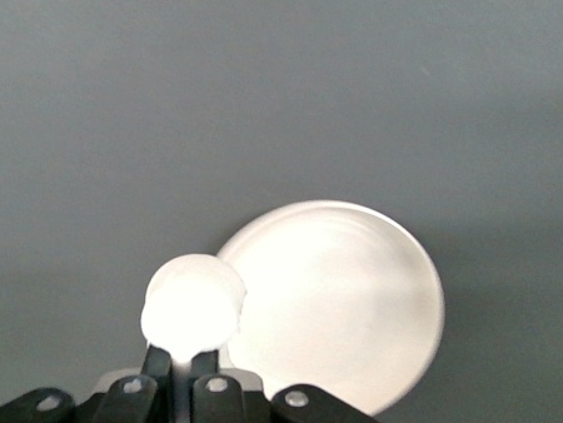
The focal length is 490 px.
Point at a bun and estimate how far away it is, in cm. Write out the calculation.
Pixel: (193, 304)
Edges: (179, 363), (204, 255)
Span in pixels = sqrt((204 - 179)^2 + (363 - 255)^2) = 111 px
True span: about 3.3 cm
Depth = focal length * true span / span in pixels = 490 * 3.3 / 111 = 14.6 cm
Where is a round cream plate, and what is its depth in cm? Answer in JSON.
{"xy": [340, 307], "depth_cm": 40.4}
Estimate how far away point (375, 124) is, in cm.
38.1
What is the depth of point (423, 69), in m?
0.373
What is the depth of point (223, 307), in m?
0.142
